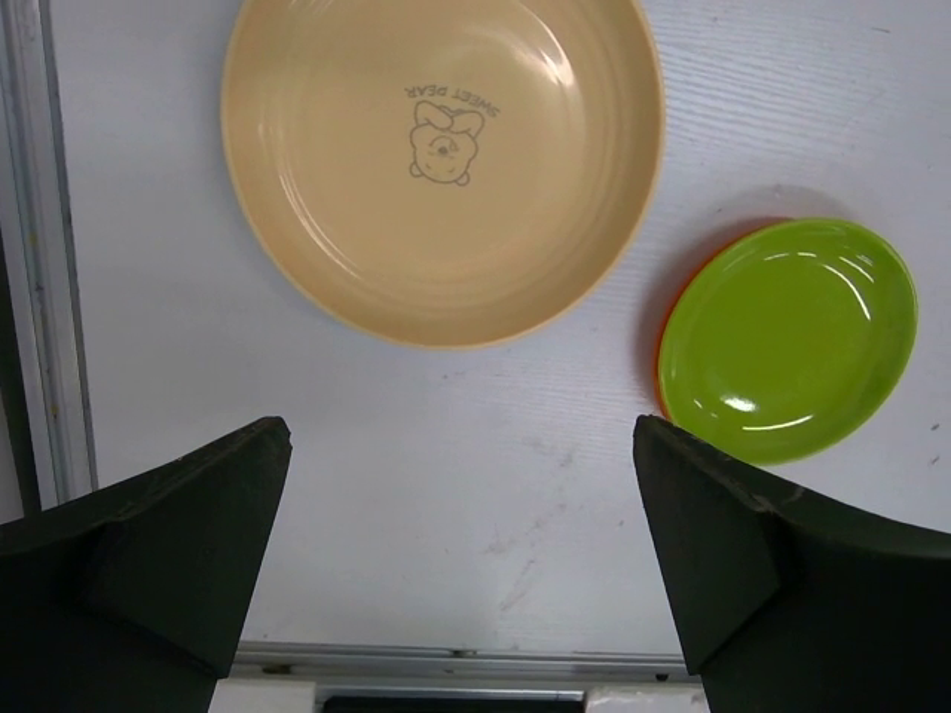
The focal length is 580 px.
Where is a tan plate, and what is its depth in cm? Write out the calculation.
Location: (448, 164)
Edges: (231, 173), (657, 173)
Apparent size = 657 - 231 = 426 px
Physical size ≈ 19.5 cm
Depth = focal length * physical size / apparent size = 580 * 19.5 / 426 = 26.5 cm
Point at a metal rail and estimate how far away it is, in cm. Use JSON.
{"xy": [37, 251], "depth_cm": 30.2}
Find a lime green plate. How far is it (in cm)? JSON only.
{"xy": [788, 333], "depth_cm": 33.7}
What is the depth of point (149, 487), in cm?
9.6
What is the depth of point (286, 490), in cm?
35.5
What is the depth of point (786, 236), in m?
0.31
